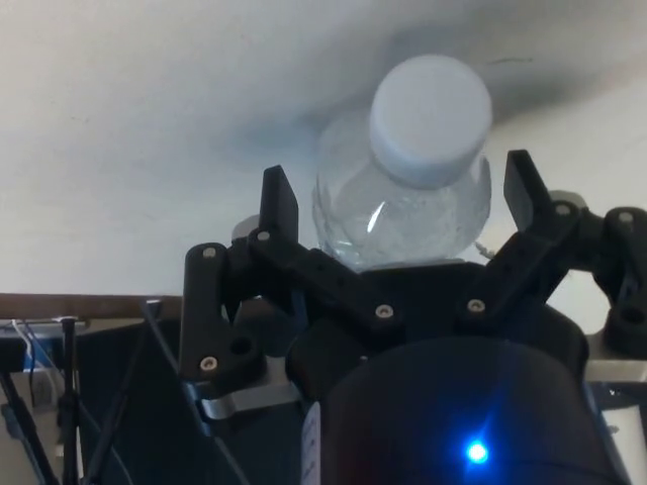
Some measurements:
### Suppose the white cap at (432, 103) moved straight down the image without any sideways drift. Would it end up in the right half of the frame?
yes

### If this photo were rotated 180 degrees, would the white cap at (432, 103) end up right of centre?
no

### Using the usual image convention with the origin at the top-left corner, which has a greater row index: the bottle at (402, 192) or the white cap at (432, 103)?
the bottle

